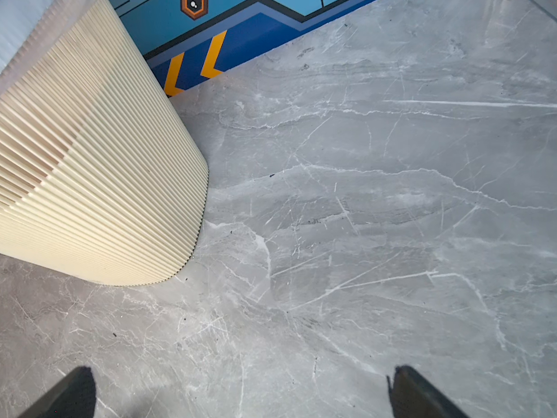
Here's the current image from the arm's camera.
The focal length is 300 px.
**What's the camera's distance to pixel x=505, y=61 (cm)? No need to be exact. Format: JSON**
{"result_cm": 37}

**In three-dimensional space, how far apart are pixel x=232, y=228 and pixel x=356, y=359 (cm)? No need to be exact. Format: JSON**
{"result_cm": 19}

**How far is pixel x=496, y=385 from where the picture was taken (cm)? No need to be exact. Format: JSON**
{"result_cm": 24}

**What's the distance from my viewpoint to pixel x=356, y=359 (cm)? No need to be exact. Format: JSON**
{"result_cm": 27}

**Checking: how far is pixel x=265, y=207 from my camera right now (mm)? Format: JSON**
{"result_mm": 375}

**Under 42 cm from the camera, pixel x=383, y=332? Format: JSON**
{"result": true}

